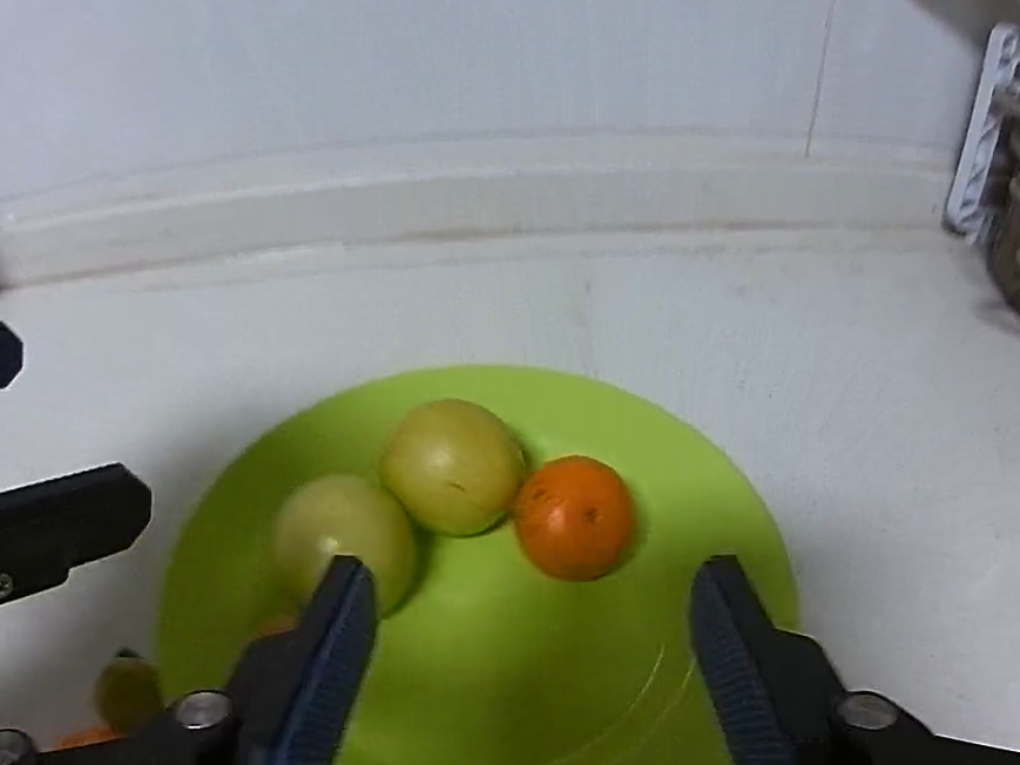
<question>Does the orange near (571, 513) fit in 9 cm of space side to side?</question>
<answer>Yes</answer>
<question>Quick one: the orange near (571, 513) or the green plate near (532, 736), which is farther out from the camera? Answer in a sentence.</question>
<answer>Checking the green plate near (532, 736) against the orange near (571, 513), the farther from the camera turns out to be the orange.</answer>
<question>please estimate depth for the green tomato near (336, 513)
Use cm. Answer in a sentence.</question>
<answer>Along the camera's viewing axis, the green tomato near (336, 513) is 21.9 cm out.</answer>
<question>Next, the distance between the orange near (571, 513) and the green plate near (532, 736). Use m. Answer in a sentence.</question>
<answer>As the crow flies, the orange near (571, 513) to the green plate near (532, 736) is 0.074 m.</answer>
